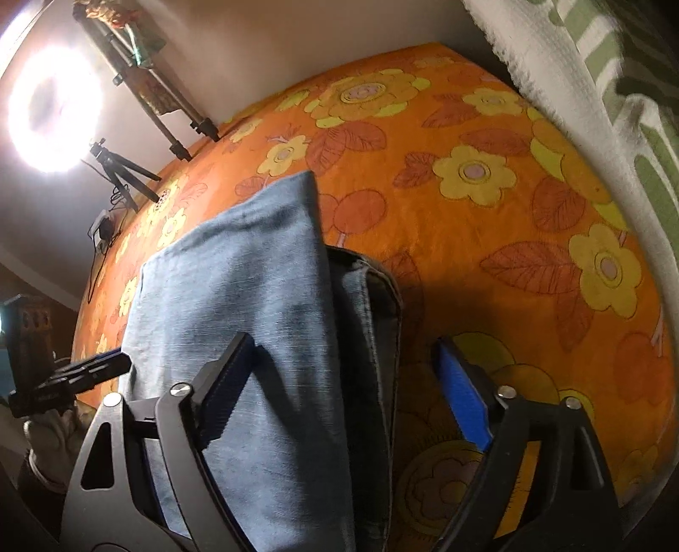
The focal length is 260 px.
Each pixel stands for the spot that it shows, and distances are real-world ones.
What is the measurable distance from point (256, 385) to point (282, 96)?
464mm

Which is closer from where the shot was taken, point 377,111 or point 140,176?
point 377,111

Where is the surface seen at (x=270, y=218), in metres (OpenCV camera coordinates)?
(-0.035, -0.024, 0.125)

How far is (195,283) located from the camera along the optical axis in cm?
14.1

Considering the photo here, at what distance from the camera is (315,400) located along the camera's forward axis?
8.6cm

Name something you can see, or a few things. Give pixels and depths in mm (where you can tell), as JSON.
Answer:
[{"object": "bedspread", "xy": [508, 212], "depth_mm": 141}, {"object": "pants", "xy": [255, 305], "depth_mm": 113}, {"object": "bright ring light", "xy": [54, 110]}, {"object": "striped blanket", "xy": [616, 85]}]

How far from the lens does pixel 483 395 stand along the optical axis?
65mm

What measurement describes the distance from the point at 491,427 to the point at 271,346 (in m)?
0.09

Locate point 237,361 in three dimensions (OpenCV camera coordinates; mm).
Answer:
(-39, 35, 89)

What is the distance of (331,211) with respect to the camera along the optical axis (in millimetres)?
198

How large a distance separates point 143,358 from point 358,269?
0.18m

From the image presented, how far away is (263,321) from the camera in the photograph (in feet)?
0.35

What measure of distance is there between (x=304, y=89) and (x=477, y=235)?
1.281 ft

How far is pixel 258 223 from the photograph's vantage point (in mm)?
128

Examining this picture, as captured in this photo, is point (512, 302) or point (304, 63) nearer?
point (512, 302)

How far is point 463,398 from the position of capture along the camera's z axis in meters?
0.08

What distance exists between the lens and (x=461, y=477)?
0.286 feet

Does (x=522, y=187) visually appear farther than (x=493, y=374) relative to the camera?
Yes
